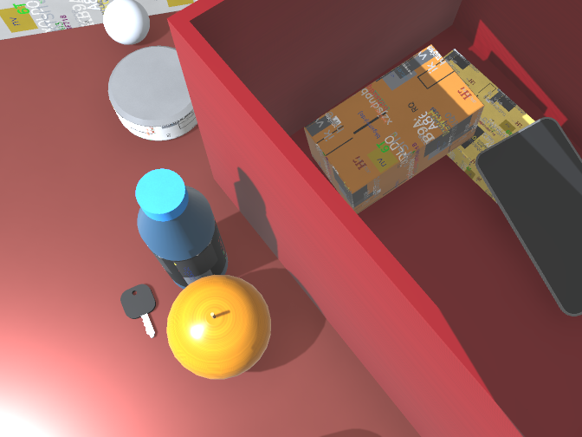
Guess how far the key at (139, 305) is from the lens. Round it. 50 cm
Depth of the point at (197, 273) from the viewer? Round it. 45 cm
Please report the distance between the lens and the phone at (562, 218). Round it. 48 cm
